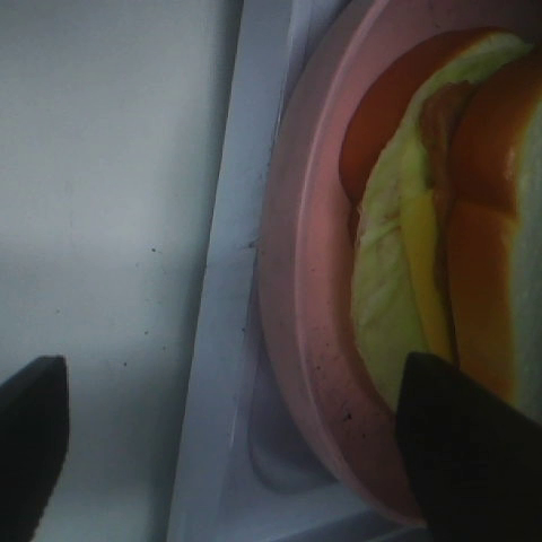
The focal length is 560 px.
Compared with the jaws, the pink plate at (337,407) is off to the right.
